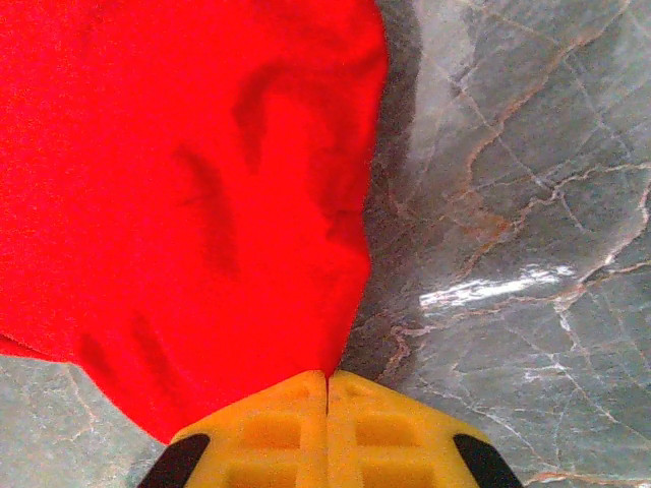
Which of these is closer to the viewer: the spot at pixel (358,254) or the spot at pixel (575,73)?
the spot at pixel (575,73)
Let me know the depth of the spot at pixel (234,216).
0.129 metres
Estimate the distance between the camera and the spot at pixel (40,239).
0.178 metres
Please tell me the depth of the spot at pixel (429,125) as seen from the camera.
0.100 metres
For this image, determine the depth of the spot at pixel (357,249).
0.114 metres
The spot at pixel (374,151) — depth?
0.108 metres
